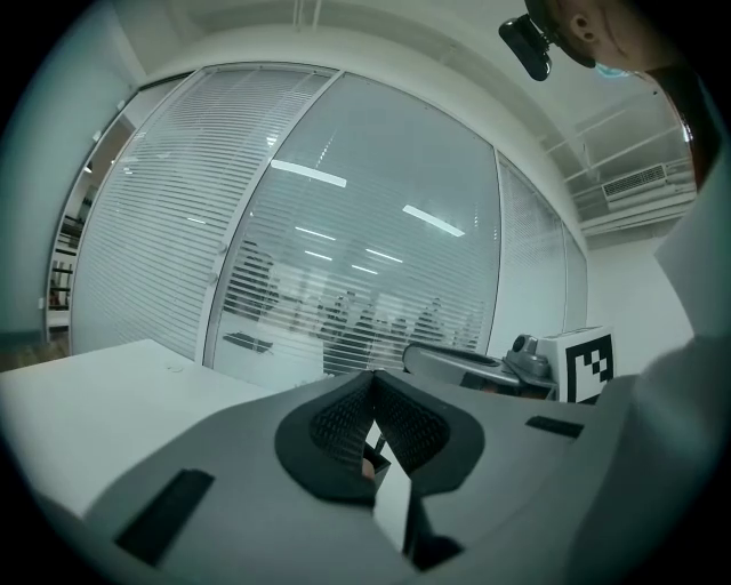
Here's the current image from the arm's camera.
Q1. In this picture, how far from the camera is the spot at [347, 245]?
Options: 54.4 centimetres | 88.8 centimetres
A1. 54.4 centimetres

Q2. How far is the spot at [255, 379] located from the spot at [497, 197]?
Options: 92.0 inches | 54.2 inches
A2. 54.2 inches

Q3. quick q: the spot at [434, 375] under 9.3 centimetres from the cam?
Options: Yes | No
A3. No

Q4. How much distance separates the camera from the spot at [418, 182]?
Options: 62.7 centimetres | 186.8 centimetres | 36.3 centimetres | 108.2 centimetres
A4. 62.7 centimetres

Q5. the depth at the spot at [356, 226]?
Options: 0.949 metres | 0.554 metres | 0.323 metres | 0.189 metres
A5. 0.554 metres

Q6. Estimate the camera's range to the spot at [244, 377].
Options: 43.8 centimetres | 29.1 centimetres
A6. 43.8 centimetres

